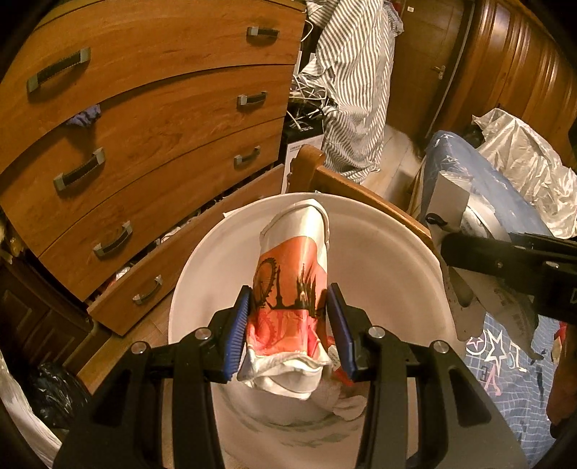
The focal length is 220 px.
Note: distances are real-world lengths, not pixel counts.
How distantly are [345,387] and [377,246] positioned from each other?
176 mm

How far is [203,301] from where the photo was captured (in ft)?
0.511

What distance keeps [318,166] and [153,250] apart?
0.427 meters

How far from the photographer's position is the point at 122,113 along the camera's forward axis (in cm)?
22.8

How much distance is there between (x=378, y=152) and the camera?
4.247 feet

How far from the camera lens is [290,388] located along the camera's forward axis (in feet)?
0.263

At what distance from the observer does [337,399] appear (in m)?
0.216

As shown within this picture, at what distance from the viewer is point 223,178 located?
56.4 cm

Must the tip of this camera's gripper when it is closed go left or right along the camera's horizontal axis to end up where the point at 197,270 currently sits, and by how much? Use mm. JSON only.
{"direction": "left", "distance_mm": 64}

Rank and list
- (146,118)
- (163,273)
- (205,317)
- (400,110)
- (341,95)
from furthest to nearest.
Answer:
(400,110)
(341,95)
(163,273)
(146,118)
(205,317)

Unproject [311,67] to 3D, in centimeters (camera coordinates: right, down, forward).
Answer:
(9.0, -74.1, 73.6)

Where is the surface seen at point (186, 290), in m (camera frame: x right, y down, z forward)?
(-0.067, 0.032, 0.130)

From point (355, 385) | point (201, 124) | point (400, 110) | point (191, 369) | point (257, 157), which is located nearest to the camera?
point (191, 369)

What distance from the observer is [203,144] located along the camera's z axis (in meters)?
0.431

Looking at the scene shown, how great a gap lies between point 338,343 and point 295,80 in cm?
93.8

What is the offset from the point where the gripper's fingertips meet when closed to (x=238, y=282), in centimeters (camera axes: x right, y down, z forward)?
(-5.2, 0.7, 8.5)

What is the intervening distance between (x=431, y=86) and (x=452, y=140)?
5.122 feet

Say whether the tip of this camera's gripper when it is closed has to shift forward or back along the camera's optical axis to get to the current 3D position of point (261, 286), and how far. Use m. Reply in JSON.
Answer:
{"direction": "back", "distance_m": 0.027}

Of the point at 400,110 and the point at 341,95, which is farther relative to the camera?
the point at 400,110

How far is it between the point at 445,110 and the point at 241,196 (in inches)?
77.14

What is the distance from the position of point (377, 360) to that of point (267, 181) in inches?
28.19

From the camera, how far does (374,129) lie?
1.146 m

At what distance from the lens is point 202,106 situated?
1.190ft

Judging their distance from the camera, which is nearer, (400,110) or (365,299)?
(365,299)

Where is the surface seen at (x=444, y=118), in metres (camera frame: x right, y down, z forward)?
(1.318, -1.047, 1.354)

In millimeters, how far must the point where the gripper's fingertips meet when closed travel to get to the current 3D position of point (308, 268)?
37

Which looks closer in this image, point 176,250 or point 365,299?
point 365,299
